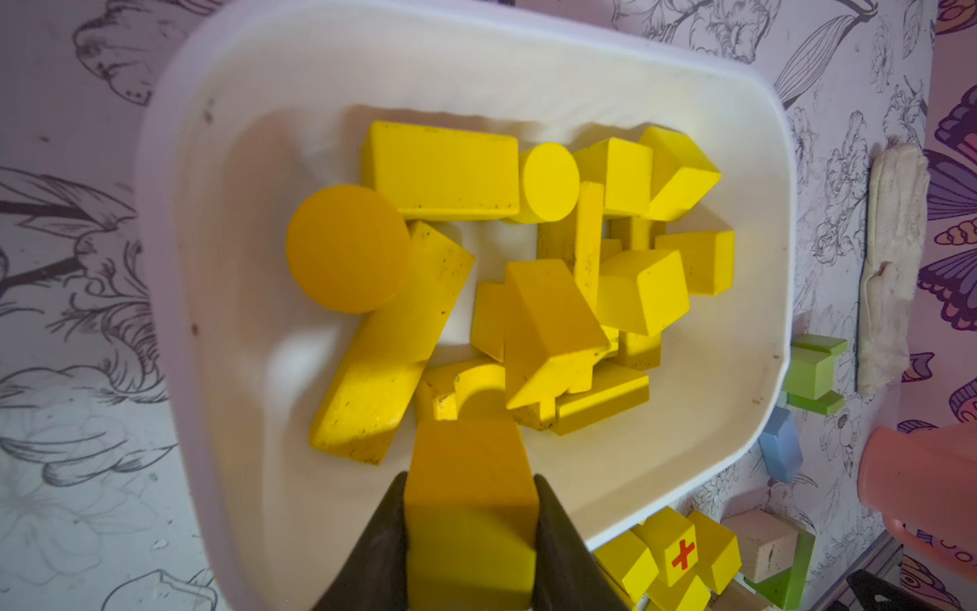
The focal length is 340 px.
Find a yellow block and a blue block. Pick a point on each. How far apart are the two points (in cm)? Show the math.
Yellow block: pixel (384, 361), depth ~ 13.3 cm
Blue block: pixel (778, 438), depth ~ 28.3 cm
Difference across the image ~ 30.1 cm
Depth difference = 28.3 - 13.3 = 15.0 cm
Distance = sqrt(difference across the image**2 + depth difference**2) = sqrt(30.1**2 + 15.0**2) = 33.6 cm
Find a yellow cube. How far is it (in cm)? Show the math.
Pixel: (687, 174)
Edges: (652, 174), (718, 171)
Apparent size = sqrt((718 - 652)**2 + (174 - 171)**2) = 66 px
Real size ~ 2.9 cm
Depth = focal length * real size / apparent size = 340 * 2.9 / 66 = 14.9 cm
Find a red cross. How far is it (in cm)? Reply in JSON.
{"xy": [683, 550], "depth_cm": 21.4}
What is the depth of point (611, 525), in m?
0.126
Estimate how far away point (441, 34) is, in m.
0.088
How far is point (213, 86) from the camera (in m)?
0.070
